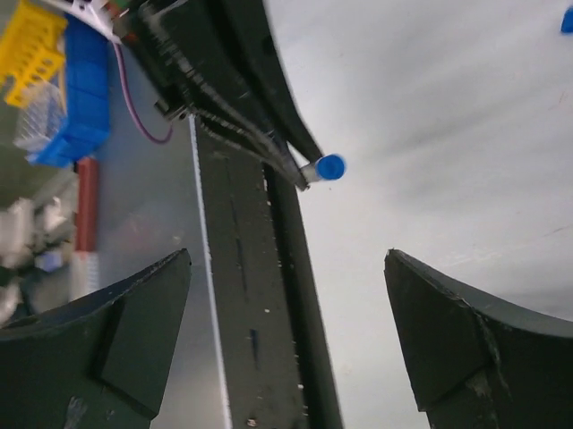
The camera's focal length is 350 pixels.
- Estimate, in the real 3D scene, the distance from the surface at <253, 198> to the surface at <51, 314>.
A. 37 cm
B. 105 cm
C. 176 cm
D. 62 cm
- A
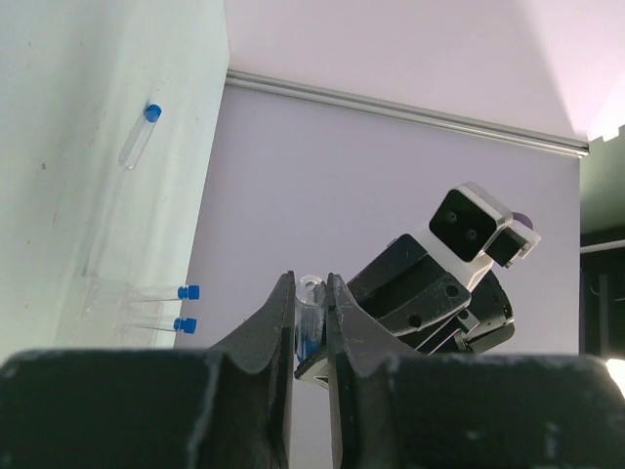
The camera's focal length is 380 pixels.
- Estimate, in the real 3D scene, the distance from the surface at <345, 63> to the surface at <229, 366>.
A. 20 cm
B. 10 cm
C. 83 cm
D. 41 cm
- C
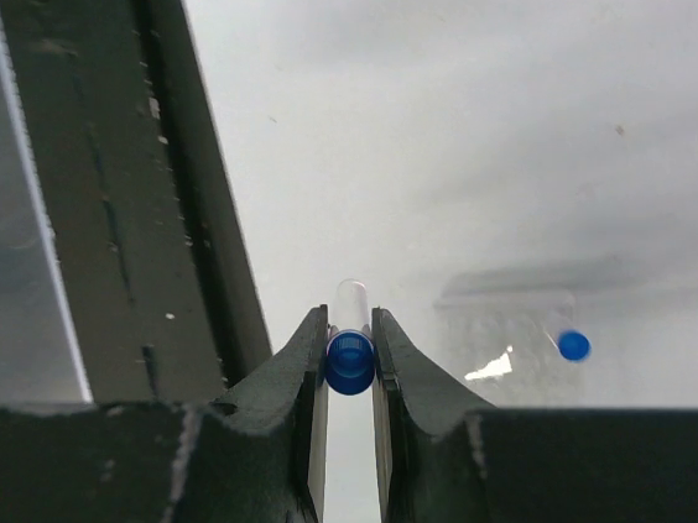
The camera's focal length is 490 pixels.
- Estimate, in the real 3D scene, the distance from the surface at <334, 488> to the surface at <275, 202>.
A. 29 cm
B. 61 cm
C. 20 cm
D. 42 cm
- C
